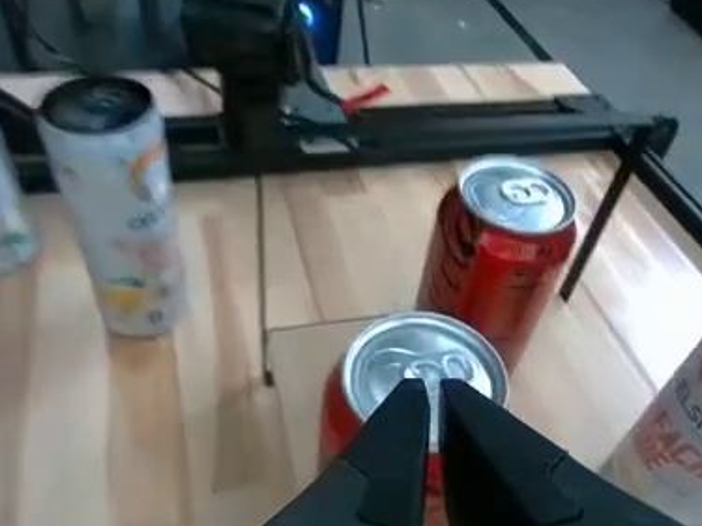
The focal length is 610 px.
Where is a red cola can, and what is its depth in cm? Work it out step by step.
Pixel: (504, 236)
Endpoints: (436, 223), (557, 284)
Apparent span = √((557 - 436)² + (284 - 223)²) = 136 px
Physical span ≈ 6.1 cm
Depth = focal length × physical span / apparent span = 610 × 6.1 / 136 = 27.4 cm
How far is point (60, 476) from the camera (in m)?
0.330
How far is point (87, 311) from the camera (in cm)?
40.9
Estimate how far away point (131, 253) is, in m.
0.343
